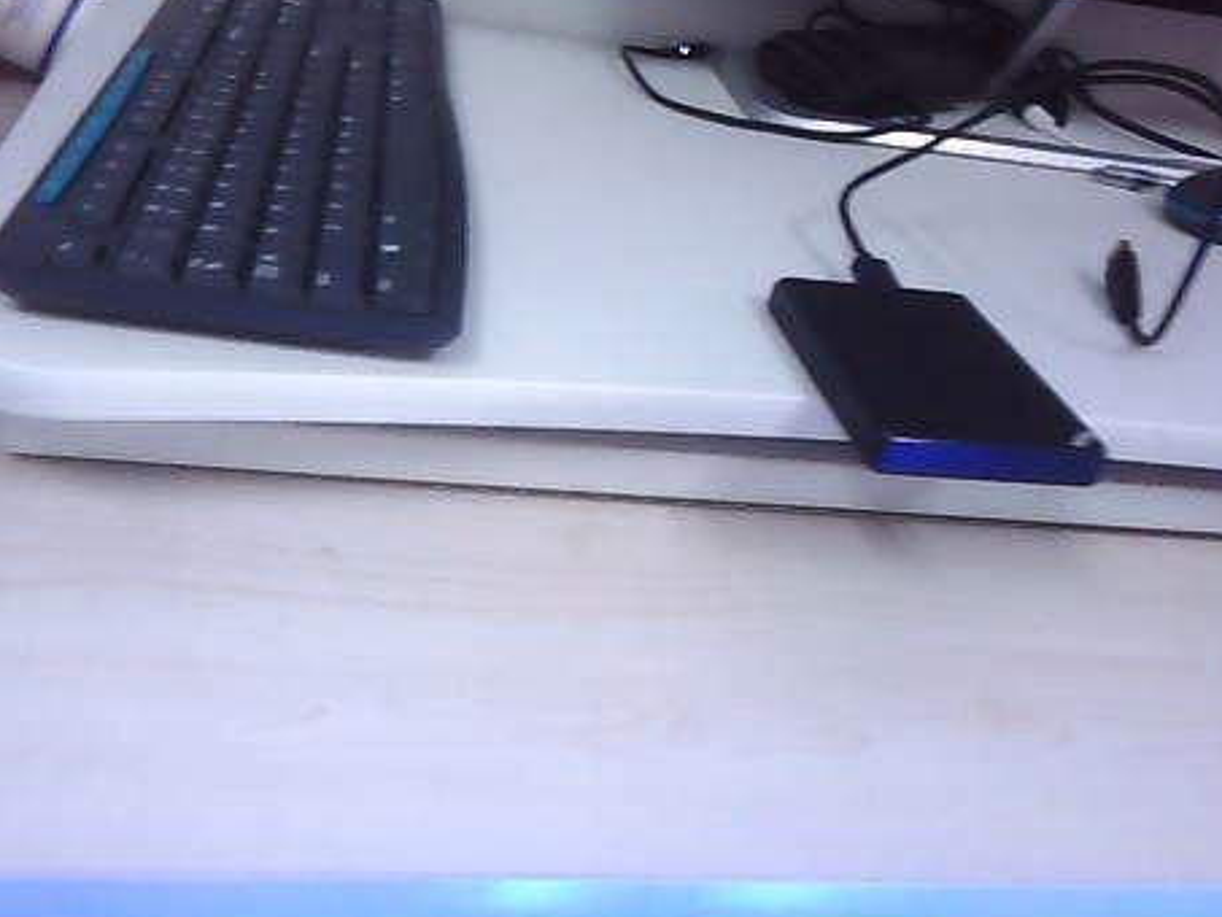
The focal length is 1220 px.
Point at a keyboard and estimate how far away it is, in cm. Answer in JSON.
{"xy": [249, 160], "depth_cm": 48.6}
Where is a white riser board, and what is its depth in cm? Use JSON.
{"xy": [597, 271], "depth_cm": 49.6}
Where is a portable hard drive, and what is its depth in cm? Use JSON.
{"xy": [934, 376], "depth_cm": 43.1}
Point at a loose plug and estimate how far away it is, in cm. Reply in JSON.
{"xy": [1123, 281], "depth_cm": 56.1}
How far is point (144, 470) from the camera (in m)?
0.421
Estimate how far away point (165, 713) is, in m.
0.333
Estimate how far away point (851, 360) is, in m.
0.434
